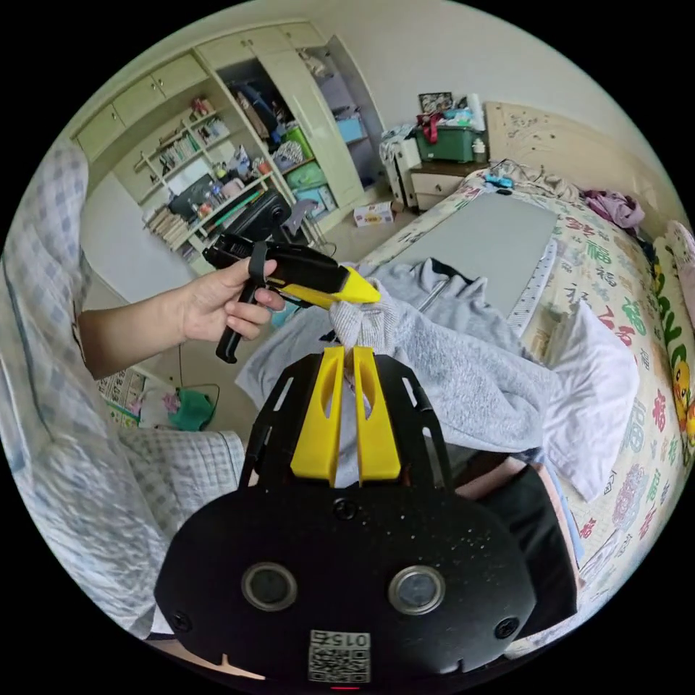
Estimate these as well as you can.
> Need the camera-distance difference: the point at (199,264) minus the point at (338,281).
around 1171 millimetres
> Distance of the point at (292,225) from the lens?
around 1257 millimetres
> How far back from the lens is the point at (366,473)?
around 59 millimetres
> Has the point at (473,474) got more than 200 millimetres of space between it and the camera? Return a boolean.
true
